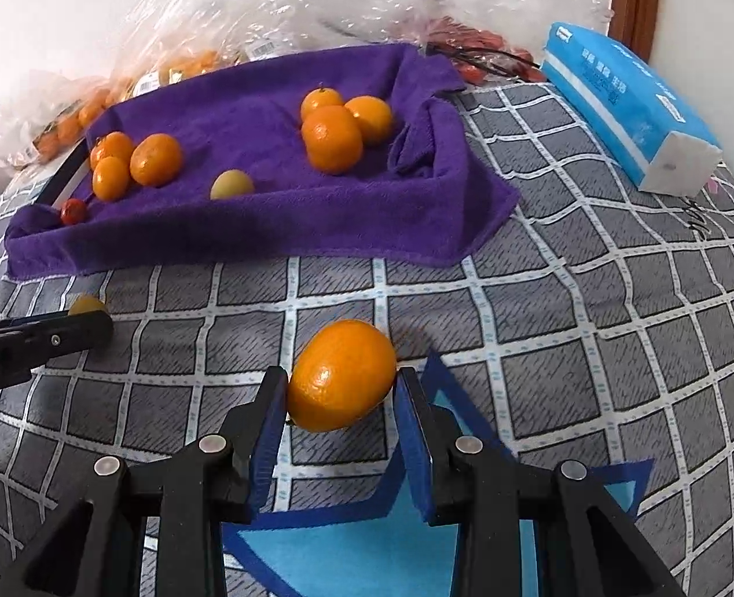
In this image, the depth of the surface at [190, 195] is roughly 21.0cm.
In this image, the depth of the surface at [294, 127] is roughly 23.5cm.
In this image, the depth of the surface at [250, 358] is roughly 14.7cm.
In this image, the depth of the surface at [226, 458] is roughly 7.2cm.
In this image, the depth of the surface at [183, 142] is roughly 25.3cm.
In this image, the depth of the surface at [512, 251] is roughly 16.3cm.
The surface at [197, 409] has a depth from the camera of 13.7cm.
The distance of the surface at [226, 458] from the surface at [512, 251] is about 15.0cm.
